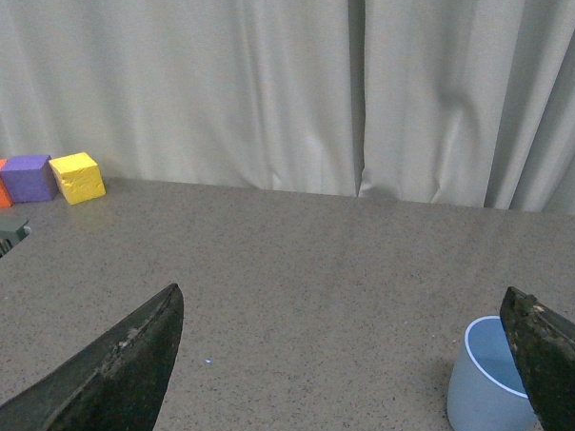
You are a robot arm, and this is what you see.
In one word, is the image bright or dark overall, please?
Bright
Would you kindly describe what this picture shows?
Two dark gripper fingers reach over a grey-brown surface with a light blue cup on the right, a few colourful blocks at the far left, and a pale curtain behind.
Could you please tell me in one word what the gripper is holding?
Nothing
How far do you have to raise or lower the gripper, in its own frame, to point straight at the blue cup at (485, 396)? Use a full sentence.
In the end effector frame, the vertical misalignment between the approach axis and the blue cup at (485, 396) is 7.4 inches down.
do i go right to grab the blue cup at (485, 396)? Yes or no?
Yes
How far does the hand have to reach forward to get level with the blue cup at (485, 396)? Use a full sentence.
In the pointing direction, the distance still to close between the jaws and the blue cup at (485, 396) is 4.2 inches.
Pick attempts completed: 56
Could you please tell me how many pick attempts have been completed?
56 pick attempts have been completed.
